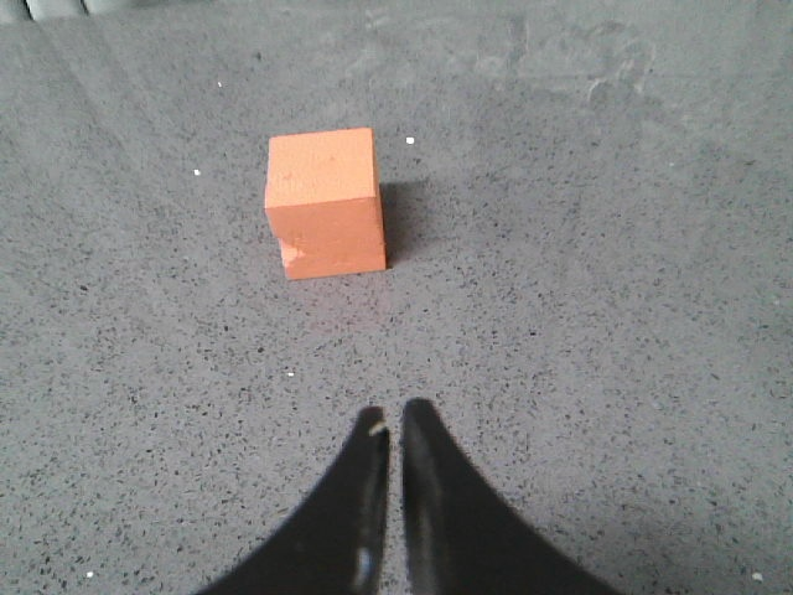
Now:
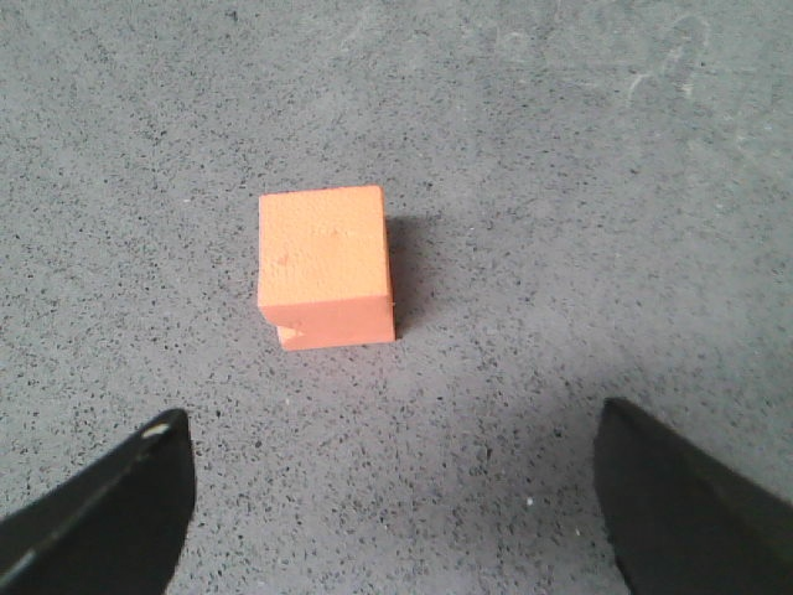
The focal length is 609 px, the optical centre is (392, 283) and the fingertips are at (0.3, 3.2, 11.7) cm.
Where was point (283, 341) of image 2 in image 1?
[286, 266]
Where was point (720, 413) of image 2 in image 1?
[680, 311]
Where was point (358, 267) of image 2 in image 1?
[350, 178]
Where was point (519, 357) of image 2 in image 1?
[497, 277]
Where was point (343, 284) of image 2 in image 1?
[337, 190]
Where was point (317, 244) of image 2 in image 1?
[317, 166]
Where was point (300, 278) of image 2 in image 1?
[301, 187]
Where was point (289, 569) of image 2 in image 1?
[283, 445]
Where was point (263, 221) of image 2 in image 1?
[272, 155]
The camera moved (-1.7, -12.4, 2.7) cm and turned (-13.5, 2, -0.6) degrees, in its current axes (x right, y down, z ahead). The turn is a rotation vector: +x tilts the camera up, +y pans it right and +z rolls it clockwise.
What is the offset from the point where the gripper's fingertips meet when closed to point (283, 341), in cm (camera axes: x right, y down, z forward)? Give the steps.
Match in image 1: (286, 266)
Lens distortion: small
Corrected for the turn = (286, 266) rotated by (13.5, -2, 0.6) degrees = (261, 117)
Disparity in y = 117 - 341 = -224 px
Pixels from centre = 117 - 283 = -166 px
Depth = (focal length * move down - pixels from centre * move ahead) / disparity = (609 * (-12.4) - (-166) * 2.7) / (-224) = (-7551.6 - (-448.2)) / (-224) = -7103.4 / (-224) = 31.7 cm
Right of the camera = (x - centre x) * depth / focal length = (283 - 392) * 31.7 / 609 = -5.7 cm
Down from the camera = (y - centre y) * depth / focal length = (341 - 283) * 31.7 / 609 = 3.0 cm
From the fingertips = (right, down, depth) - fingertips = (-5.7, 3.0, 31.7) - (0.3, 3.2, 11.7) = (-6.0, -0.2, 20.0) cm
If I closed now, would that point be between the fingertips? no
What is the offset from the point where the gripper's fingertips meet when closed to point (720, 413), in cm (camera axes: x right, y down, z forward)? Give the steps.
Match in image 1: (680, 311)
Lens distortion: small
Corrected for the turn = (680, 311) rotated by (13.5, -2, 0.6) degrees = (659, 170)
Disparity in y = 170 - 413 = -243 px
Pixels from centre = 170 - 283 = -113 px
Depth = (focal length * move down - pixels from centre * move ahead) / disparity = (609 * (-12.4) - (-113) * 2.7) / (-243) = (-7551.6 - (-305.1)) / (-243) = -7246.5 / (-243) = 29.8 cm
Right of the camera ≈ 15.9 cm
Down from the camera ≈ 6.3 cm
From the fingertips = (right, down, depth) - fingertips = (15.9, 6.3, 29.8) - (0.3, 3.2, 11.7) = (15.6, 3.1, 18.1) cm
If I closed now, would that point be between the fingertips? no
